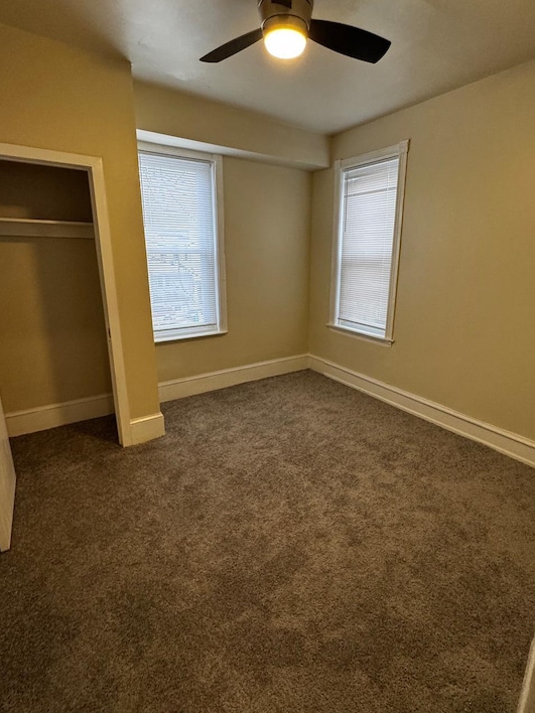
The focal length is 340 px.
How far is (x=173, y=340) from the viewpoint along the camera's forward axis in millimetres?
3355

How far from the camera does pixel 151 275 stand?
316 centimetres

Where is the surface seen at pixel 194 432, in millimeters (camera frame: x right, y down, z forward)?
(-577, 599, 2878)

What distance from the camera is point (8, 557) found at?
1.79m

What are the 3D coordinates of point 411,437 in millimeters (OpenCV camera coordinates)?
(1166, 636, 2734)

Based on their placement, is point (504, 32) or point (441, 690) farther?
point (504, 32)

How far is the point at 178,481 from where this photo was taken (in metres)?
2.30

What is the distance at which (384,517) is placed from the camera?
6.42 ft

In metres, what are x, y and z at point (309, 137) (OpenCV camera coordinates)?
(0.44, -2.23, 3.27)

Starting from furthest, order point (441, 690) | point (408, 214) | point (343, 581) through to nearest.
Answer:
point (408, 214) > point (343, 581) > point (441, 690)

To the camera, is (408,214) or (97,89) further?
(408,214)

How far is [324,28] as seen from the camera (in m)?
1.42

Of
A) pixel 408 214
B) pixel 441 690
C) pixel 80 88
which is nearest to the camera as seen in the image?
pixel 441 690

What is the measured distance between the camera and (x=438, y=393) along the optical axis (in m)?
2.88

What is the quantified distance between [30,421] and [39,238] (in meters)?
1.45

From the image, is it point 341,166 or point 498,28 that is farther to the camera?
point 341,166

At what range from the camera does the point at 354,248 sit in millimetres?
3428

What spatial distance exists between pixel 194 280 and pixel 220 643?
9.05 feet

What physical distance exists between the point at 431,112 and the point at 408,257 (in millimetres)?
1118

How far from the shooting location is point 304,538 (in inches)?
72.3

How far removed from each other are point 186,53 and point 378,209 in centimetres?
195

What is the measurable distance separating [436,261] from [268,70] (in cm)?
187

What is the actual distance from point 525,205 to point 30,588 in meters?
3.42
